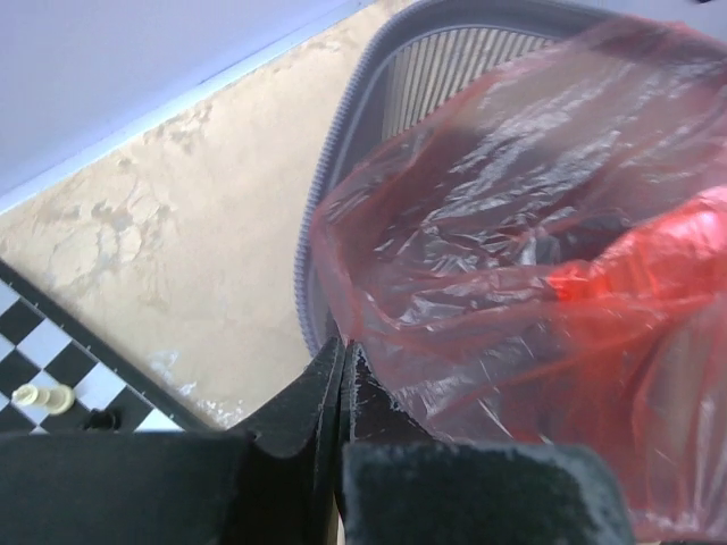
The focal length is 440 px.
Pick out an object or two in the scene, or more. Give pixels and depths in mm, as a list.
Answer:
- bin (337,136): 207 mm

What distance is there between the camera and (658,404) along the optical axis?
0.593 ft

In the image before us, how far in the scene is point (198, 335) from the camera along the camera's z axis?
1.496 feet

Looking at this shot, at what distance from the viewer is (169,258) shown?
0.481 meters

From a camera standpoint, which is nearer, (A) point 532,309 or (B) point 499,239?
(A) point 532,309

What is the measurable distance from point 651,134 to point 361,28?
49.6cm

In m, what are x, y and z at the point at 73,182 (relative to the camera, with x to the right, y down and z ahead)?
(-0.340, -0.107, 0.501)

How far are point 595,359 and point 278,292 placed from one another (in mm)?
351

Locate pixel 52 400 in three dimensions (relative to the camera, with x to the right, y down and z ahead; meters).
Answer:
(-0.280, 0.109, 0.386)

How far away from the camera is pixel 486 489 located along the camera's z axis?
0.104 ft

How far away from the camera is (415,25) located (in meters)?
0.235

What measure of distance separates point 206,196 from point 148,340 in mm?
172

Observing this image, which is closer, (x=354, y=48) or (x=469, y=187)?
(x=469, y=187)

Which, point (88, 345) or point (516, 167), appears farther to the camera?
point (88, 345)

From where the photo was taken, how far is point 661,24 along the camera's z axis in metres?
0.237

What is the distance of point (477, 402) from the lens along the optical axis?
173 millimetres

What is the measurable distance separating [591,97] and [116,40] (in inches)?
18.81

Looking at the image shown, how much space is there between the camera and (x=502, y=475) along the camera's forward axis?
32 millimetres
